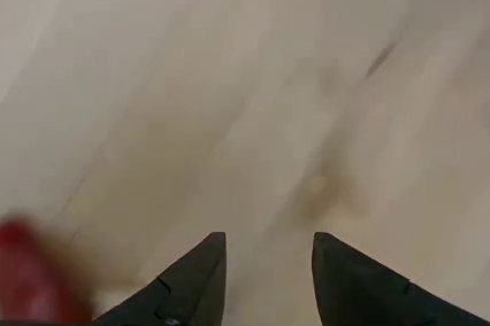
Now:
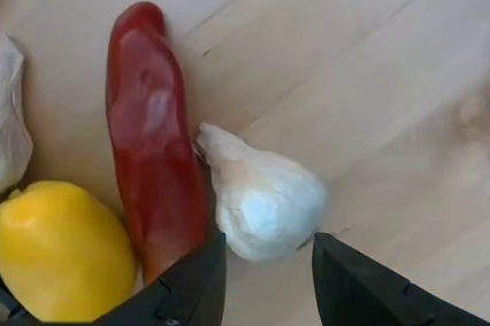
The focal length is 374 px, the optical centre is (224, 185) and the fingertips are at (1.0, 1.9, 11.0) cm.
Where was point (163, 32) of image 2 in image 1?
[29, 240]
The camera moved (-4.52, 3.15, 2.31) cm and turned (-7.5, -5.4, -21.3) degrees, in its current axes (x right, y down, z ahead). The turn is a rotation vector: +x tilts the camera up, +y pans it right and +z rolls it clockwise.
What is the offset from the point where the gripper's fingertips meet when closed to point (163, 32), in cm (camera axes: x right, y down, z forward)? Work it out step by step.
In image 1: (29, 240)
Lens distortion: small
With the camera's turn undone = (29, 240) rotated by (7.5, 5.4, 21.3) degrees = (73, 126)
Shift in y = 126 - 32 = 94 px
Pixels from centre = 126 - 185 = -59 px
Depth = (focal length * move down - pixels from centre * move ahead) / shift = (374 * 3.15 - (-59) * 2.31) / 94 = (1178.1 - (-136.29)) / 94 = 1314.39 / 94 = 14.0 cm
Right of the camera = (x - centre x) * depth / focal length = (163 - 224) * 14.0 / 374 = -2.3 cm
Down from the camera = (y - centre y) * depth / focal length = (32 - 185) * 14.0 / 374 = -5.7 cm
Offset = (right, down, depth) - fingertips = (-2.3, -5.7, 14.0) - (1.0, 1.9, 11.0) = (-3.3, -7.6, 3.0) cm
Between the fingers? no
